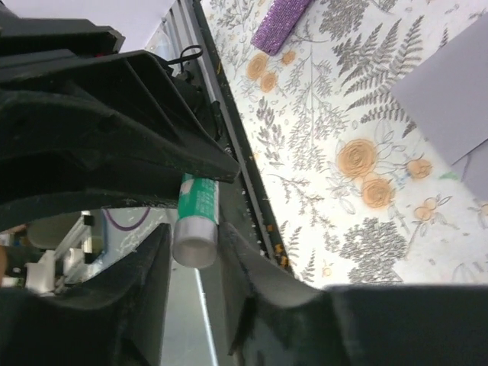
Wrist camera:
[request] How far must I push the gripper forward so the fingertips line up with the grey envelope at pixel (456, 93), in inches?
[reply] Approximately 5.8 inches.
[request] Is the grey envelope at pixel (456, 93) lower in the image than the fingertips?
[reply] No.
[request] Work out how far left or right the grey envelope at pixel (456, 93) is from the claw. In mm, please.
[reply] Right 214 millimetres.
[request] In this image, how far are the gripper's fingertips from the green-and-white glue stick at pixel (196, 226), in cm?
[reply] Approximately 1.2 centimetres.
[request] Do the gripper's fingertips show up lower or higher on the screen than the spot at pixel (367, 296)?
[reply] Higher.
